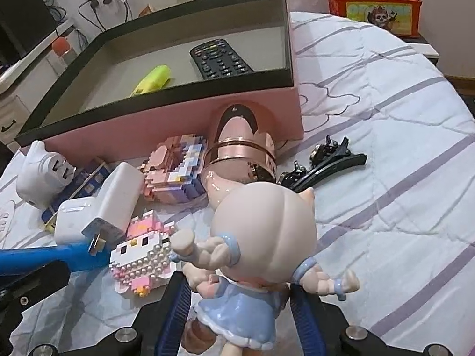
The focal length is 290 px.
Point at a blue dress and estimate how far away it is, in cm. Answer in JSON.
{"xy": [240, 312], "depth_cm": 9.6}
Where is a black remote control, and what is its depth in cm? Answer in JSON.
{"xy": [214, 57], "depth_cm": 26.7}
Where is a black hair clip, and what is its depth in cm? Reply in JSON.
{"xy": [328, 159], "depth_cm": 17.7}
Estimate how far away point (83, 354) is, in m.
0.07
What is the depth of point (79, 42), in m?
1.07
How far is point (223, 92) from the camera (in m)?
0.18
